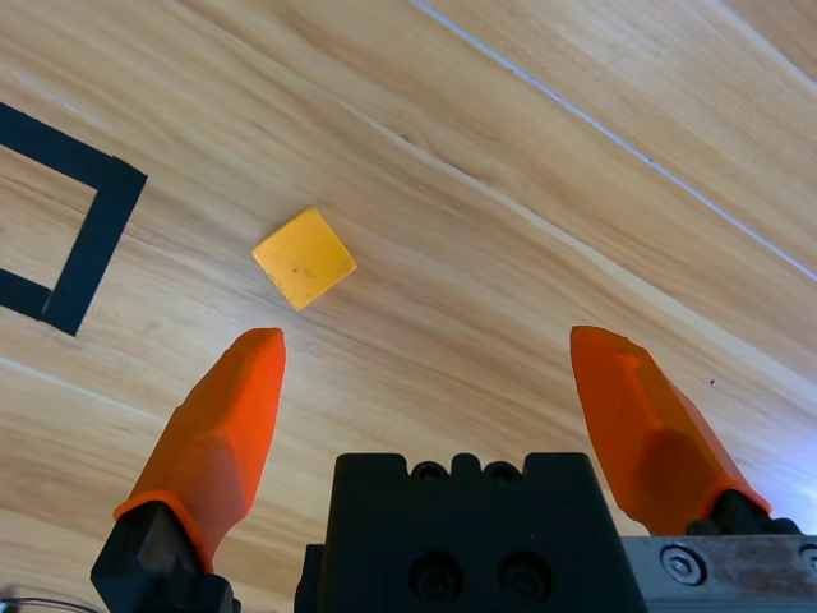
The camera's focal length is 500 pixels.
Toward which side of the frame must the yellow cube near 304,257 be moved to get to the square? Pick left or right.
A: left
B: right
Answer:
A: left
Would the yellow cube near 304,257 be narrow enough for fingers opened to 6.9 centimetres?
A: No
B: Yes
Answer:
B: Yes
